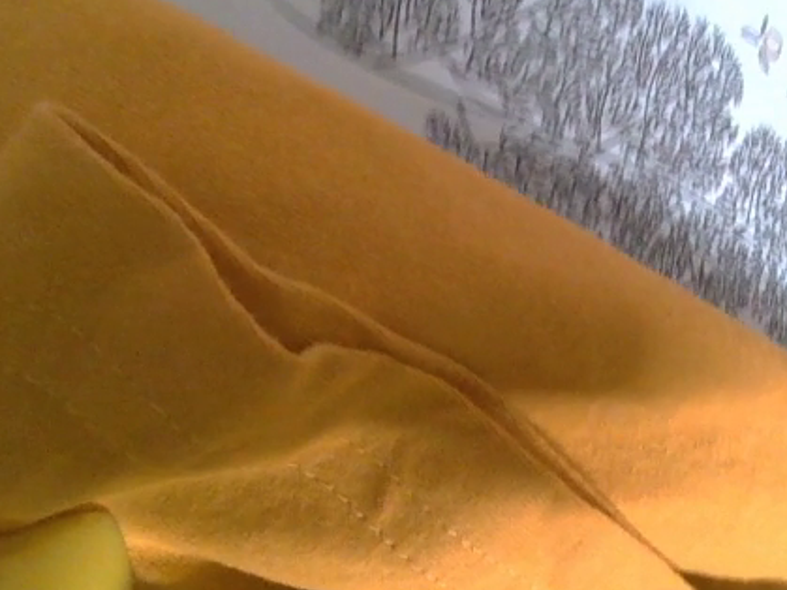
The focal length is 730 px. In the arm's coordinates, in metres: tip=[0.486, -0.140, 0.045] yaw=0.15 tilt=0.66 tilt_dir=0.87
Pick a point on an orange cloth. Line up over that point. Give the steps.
Orange cloth: pixel (425, 457)
Going straight down, the gripper lands at: (415, 505)
Gap right in the picture ≈ 0.001 m
Gap up in the picture ≈ 0.007 m
Picture right, in the arm's axes = (cos(yaw), sin(yaw)) = (cos(0.15), sin(0.15)) = (0.989, 0.149)
Picture up, in the arm's axes = (-sin(yaw), cos(yaw)) = (-0.149, 0.989)
Move = gap right × picture right + gap up × picture up = 0.001 × (0.989, 0.149) + 0.007 × (-0.149, 0.989) = (0.000, 0.007) m
New position = tip + move = (0.486, -0.140) + (0.000, 0.007) = (0.486, -0.133) m
Length of the move = √(0.000² + 0.007²) = 0.007 m
Lined up to begin with (within 0.02 m)? 0.007 < 0.02, so yes
